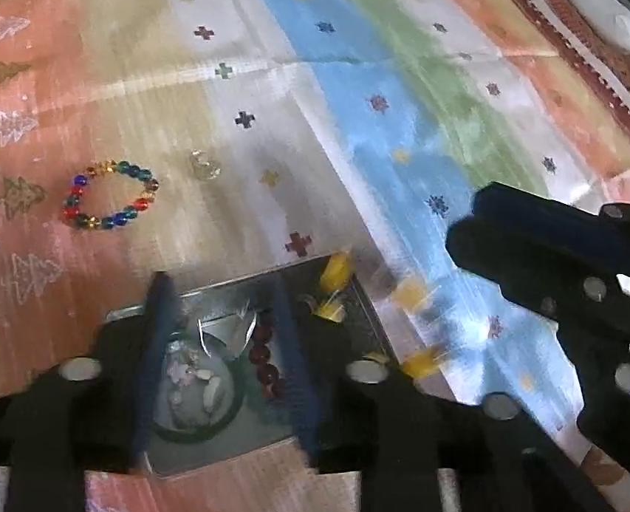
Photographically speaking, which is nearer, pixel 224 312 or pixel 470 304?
pixel 224 312

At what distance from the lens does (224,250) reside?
1.029 feet

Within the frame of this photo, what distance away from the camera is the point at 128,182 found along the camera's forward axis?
0.309 metres

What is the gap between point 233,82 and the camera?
37.2cm

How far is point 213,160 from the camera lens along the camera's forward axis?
33.7 cm

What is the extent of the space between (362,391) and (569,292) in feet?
0.208

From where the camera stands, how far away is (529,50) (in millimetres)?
596

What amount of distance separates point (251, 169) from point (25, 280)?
187 mm

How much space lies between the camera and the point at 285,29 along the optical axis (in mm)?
427

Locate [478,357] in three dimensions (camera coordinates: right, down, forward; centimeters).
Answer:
(13.1, 8.3, 33.9)

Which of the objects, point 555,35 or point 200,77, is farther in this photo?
point 555,35

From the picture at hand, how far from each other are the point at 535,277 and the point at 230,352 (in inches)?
8.20

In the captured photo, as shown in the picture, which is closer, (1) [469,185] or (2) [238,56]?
(2) [238,56]

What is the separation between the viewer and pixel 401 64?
1.517 ft

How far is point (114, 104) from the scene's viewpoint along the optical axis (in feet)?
1.078

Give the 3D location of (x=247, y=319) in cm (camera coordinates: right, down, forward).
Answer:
(-4.2, 4.2, 29.2)

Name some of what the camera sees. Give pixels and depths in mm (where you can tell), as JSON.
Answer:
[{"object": "small pale charm", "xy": [204, 164], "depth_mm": 334}, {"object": "dark red bracelet", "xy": [264, 356]}, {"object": "metal tray", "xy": [214, 457], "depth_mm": 251}, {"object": "multicoloured bead bracelet", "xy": [111, 195]}, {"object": "green dish", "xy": [194, 390], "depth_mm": 262}]

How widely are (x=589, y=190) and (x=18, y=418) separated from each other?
579 millimetres
